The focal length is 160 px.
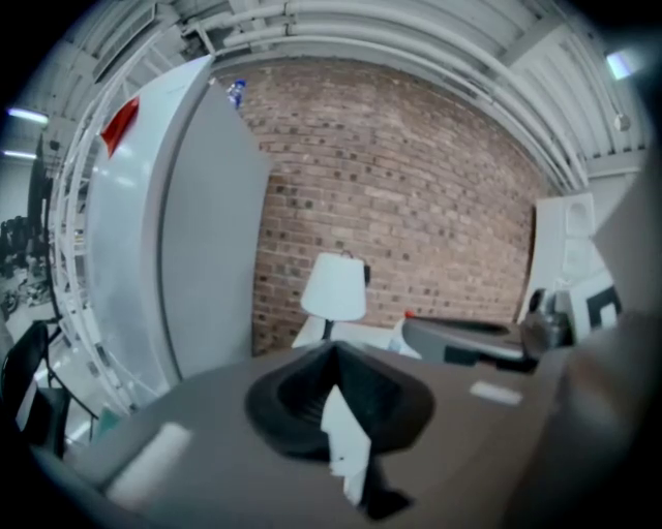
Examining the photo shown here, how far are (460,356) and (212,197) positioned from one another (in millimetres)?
543

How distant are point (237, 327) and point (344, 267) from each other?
21.63 inches

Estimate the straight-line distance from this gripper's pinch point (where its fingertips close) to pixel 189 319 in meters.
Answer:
0.450

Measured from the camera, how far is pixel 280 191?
0.729m

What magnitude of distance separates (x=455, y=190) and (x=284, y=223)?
1.002 metres

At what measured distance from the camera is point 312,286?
0.448m

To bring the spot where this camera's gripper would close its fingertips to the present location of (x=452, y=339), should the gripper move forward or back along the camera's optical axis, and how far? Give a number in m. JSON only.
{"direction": "back", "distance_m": 0.027}

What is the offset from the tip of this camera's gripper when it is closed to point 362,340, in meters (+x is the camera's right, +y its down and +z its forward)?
(0.130, 0.291, 0.542)

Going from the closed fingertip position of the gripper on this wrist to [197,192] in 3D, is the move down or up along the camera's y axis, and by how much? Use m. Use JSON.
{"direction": "up", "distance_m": 0.224}

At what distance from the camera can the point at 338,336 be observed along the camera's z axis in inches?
25.93

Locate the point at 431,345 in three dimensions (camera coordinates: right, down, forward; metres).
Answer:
(0.074, 0.061, 0.097)

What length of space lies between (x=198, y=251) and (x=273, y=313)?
561 mm

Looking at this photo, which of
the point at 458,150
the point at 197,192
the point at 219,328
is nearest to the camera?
the point at 197,192

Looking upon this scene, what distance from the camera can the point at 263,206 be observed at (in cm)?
73.6

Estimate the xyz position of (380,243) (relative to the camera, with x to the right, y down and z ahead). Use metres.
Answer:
(0.245, -0.105, 0.770)

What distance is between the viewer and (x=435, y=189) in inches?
29.09

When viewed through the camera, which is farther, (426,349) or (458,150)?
(458,150)

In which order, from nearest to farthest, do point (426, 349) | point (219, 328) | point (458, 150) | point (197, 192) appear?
point (426, 349) < point (197, 192) < point (219, 328) < point (458, 150)

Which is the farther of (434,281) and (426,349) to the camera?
(434,281)

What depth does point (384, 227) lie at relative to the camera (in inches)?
29.96

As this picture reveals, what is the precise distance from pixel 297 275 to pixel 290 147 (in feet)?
2.241

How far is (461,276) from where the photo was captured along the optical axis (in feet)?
2.644

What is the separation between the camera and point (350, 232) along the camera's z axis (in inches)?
29.96

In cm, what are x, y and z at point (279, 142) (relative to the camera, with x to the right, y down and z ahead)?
(-27.9, -65.8, 69.3)

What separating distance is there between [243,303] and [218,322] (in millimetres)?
188

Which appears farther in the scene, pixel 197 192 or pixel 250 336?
pixel 250 336

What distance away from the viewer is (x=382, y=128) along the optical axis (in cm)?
69.1
